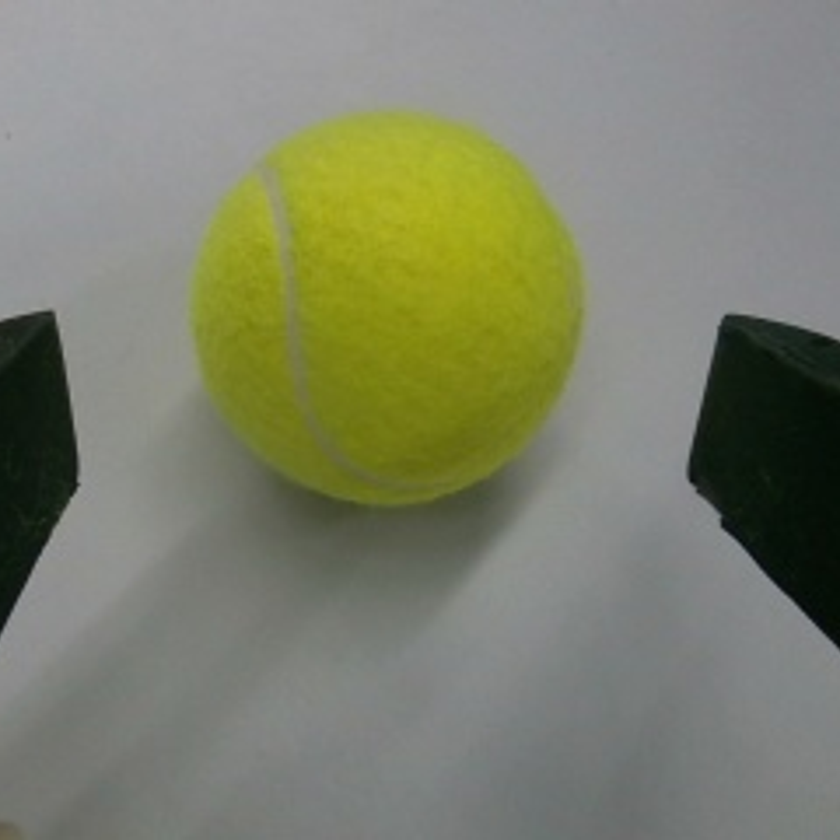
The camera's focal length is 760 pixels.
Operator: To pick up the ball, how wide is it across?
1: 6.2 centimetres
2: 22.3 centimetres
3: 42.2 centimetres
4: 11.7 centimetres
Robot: 1: 6.2 centimetres
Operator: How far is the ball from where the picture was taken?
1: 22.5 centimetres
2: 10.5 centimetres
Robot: 2: 10.5 centimetres
